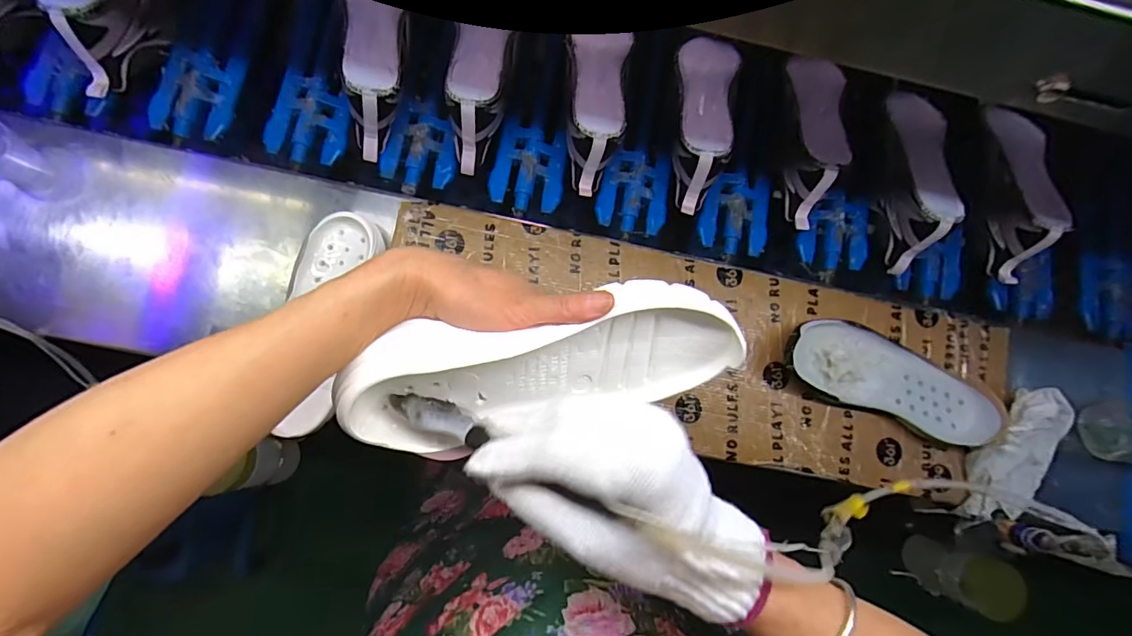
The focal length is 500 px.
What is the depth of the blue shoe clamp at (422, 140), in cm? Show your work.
Opposite edges: (412, 98), (412, 194)
Real span ≈ 11.8 cm
Span in pixels = 194 - 98 = 96 px
Depth = focal length * real span / span in pixels = 500 * 11.8 / 96 = 61.5 cm
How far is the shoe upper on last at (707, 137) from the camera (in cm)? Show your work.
Opposite edges: (699, 37), (693, 215)
Real span ≈ 20.9 cm
Span in pixels = sqrt((699 - 693)^2 + (215 - 37)^2) = 178 px
Depth = focal length * real span / span in pixels = 500 * 20.9 / 178 = 58.7 cm
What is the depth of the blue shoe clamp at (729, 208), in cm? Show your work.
Opposite edges: (733, 170), (733, 256)
Real span ≈ 11.1 cm
Span in pixels = 256 - 170 = 86 px
Depth = focal length * real span / span in pixels = 500 * 11.1 / 86 = 64.5 cm
